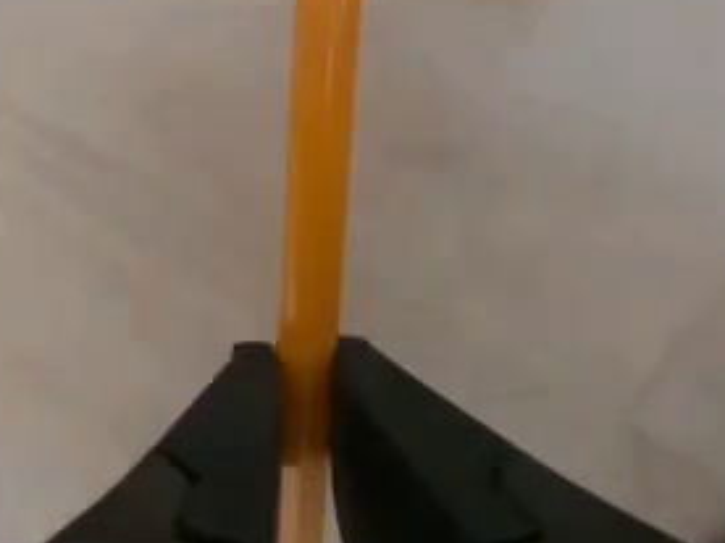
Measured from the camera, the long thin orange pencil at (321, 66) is 8.9 cm away.
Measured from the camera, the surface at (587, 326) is 15.4 cm away.
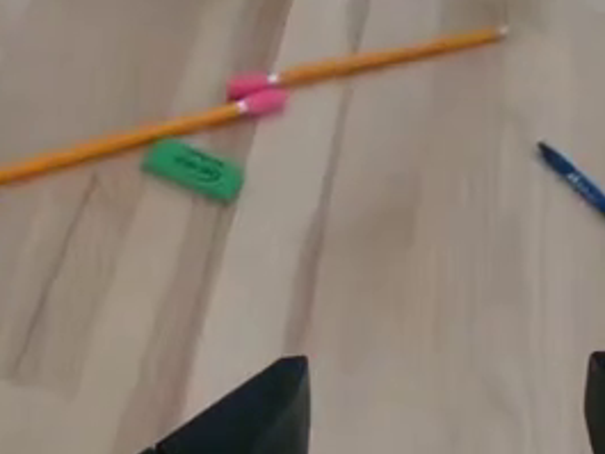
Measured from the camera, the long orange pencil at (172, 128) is 39.5 cm away.
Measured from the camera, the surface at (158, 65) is 42.1 cm away.
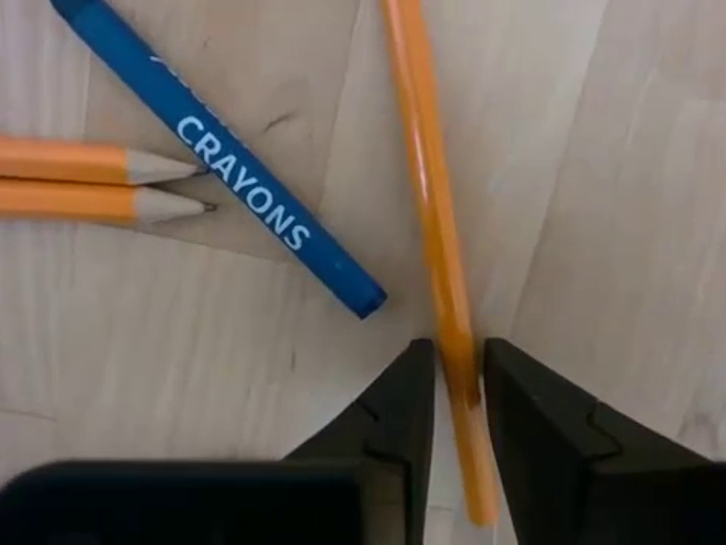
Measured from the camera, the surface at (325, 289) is 10.2 cm away.
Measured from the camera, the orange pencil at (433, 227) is 9.4 cm away.
